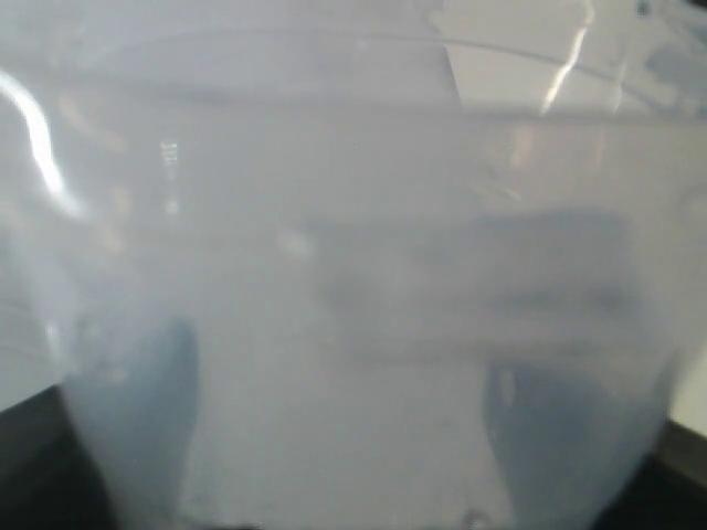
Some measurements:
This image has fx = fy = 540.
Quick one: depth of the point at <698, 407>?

roughly 250 millimeters

